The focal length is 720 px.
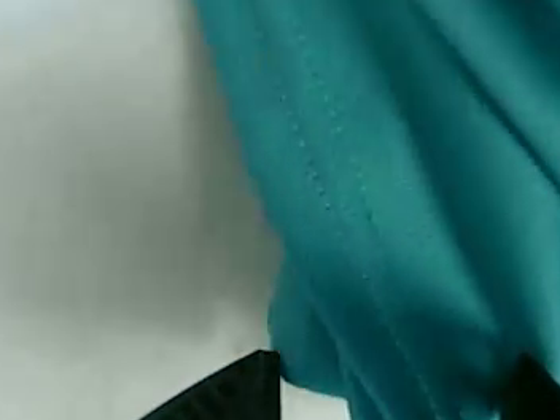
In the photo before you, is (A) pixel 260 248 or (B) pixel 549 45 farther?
(A) pixel 260 248

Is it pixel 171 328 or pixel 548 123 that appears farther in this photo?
pixel 171 328

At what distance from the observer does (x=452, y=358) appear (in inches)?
5.03

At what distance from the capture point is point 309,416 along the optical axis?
15.1 cm

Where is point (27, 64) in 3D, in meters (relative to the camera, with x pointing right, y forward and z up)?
(-0.047, 0.140, 0.027)

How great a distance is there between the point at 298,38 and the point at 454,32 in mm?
26

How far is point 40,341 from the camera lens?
0.484 ft

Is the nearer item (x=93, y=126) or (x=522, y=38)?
(x=522, y=38)

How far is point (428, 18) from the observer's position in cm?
12.2

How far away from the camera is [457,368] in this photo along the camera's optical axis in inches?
5.02

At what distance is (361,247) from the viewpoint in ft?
0.419

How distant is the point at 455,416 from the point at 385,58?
0.210ft

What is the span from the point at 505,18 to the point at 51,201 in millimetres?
90

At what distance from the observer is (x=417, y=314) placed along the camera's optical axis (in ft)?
0.421

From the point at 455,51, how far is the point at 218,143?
0.048 m

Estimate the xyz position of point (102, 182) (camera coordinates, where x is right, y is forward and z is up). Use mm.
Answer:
(-35, 143, 5)

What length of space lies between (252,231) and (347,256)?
25 millimetres

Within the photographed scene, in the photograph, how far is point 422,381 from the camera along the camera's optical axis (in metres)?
0.127

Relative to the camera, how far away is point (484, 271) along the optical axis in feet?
0.416

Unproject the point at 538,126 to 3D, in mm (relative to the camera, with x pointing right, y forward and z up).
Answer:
(42, 119, 14)

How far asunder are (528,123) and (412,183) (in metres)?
0.021
